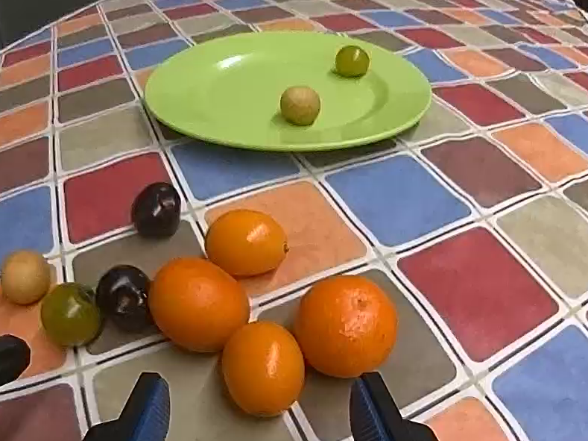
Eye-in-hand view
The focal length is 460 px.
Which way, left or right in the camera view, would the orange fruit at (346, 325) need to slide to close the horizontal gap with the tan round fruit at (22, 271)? Left.
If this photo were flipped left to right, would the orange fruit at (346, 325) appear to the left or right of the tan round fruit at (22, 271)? Left.
